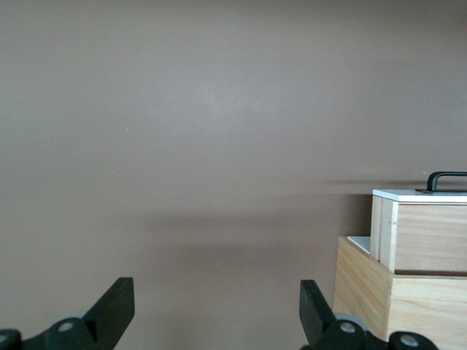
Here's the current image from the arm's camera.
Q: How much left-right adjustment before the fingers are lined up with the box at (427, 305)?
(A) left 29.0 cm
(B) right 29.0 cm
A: B
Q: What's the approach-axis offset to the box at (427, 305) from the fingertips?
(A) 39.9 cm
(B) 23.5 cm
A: B
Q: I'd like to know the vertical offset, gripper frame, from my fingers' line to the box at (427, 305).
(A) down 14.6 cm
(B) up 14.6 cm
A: A
